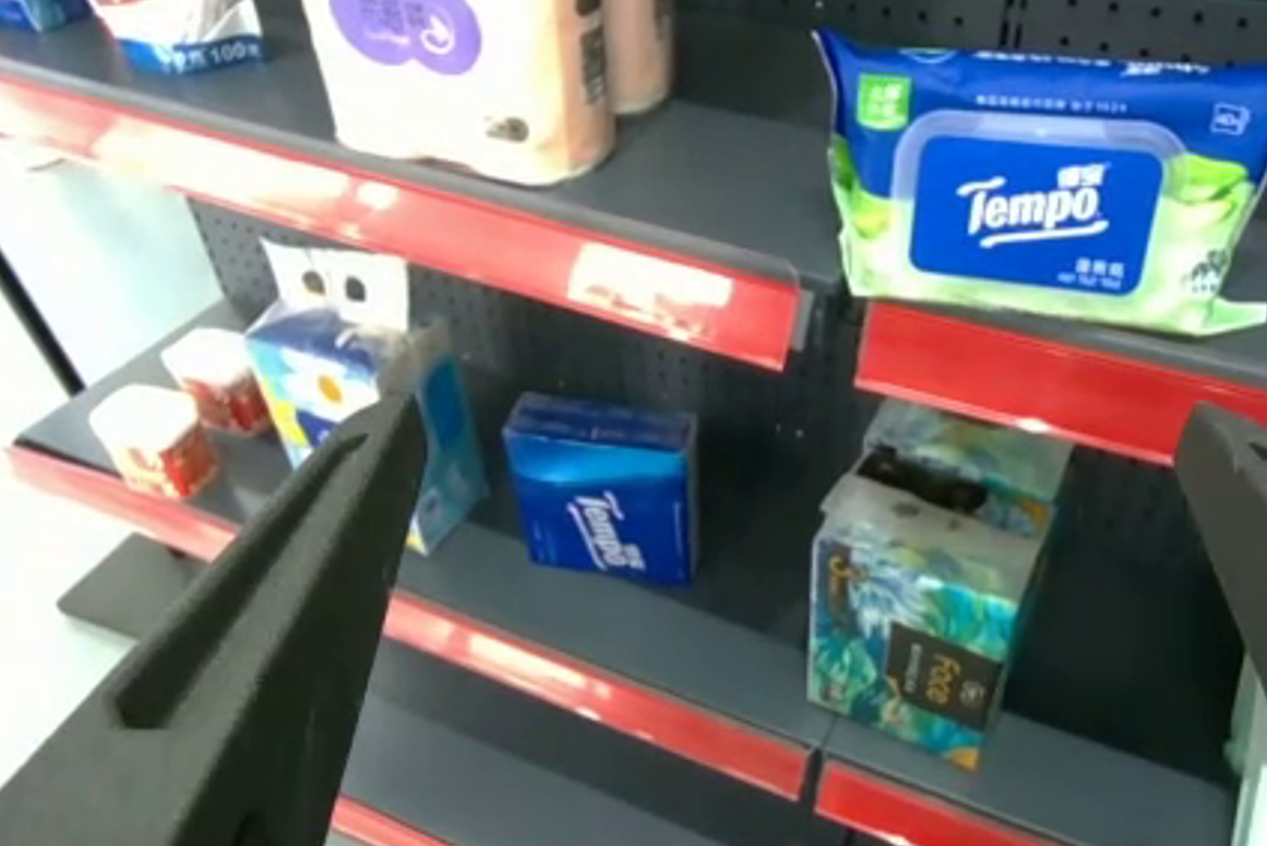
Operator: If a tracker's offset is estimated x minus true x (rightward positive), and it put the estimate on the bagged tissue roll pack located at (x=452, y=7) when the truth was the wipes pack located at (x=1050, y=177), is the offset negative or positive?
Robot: Negative.
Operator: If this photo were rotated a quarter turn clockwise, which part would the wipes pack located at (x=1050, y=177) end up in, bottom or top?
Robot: Bottom.
